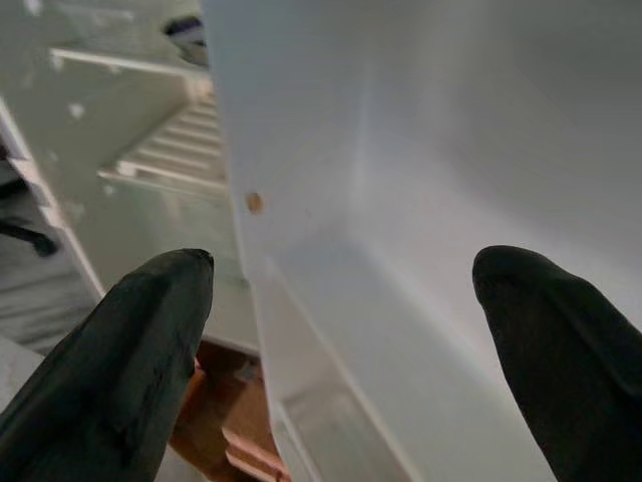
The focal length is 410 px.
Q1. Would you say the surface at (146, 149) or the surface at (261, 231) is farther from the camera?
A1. The surface at (146, 149) is farther.

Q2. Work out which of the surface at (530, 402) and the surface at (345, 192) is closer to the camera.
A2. It's the surface at (530, 402).

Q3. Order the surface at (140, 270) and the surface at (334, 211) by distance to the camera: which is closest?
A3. It looks like the surface at (140, 270) is nearer.

